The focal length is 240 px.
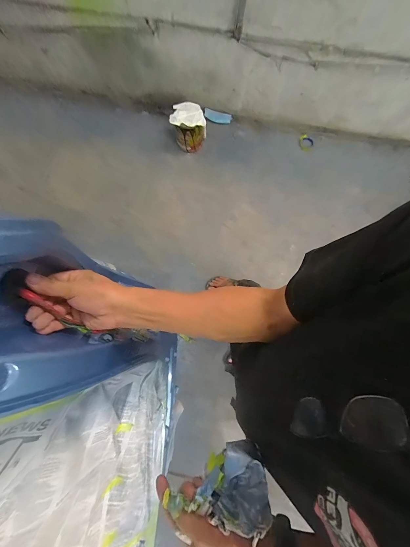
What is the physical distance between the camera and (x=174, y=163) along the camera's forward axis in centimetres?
151.9

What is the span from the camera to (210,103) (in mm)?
1306

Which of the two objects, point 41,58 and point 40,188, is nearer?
point 41,58

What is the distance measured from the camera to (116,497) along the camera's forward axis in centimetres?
58.8

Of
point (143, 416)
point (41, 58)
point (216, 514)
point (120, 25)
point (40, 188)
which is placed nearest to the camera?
point (216, 514)

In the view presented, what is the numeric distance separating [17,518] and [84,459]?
120 mm

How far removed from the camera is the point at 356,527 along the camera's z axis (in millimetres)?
189

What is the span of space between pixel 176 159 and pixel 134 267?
28.98 inches

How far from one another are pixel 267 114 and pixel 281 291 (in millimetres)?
1167

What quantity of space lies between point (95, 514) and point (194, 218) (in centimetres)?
123.3

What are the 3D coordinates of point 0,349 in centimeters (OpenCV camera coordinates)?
(-22.3, 8.3, 25.9)

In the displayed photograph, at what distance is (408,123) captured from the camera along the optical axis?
0.996 m

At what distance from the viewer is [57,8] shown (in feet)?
3.460

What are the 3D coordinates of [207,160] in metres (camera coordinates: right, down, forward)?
(0.013, -0.683, 1.434)

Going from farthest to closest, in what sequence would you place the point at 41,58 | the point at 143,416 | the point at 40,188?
the point at 40,188 → the point at 41,58 → the point at 143,416

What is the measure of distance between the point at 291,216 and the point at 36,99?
5.476 feet

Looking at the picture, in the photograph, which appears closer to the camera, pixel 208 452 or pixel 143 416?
pixel 143 416

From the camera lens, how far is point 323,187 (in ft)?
4.479

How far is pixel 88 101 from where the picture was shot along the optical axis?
4.772ft

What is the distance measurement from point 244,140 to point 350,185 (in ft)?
2.070

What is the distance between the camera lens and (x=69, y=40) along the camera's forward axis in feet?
3.798

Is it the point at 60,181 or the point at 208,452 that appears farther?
the point at 60,181

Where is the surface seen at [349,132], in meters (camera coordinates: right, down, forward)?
(0.679, -0.660, 1.115)
